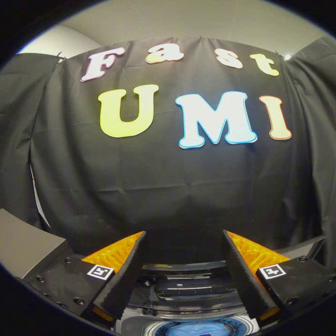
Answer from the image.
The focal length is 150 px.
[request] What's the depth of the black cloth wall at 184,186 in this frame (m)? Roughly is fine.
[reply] 0.67 m, roughly.
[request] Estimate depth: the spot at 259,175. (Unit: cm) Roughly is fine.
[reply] Its depth is about 64 cm.
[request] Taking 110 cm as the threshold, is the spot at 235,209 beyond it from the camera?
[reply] Nope
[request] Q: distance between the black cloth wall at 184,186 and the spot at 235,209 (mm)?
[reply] About 280 mm, straight-line.
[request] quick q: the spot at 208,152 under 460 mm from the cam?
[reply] Nope
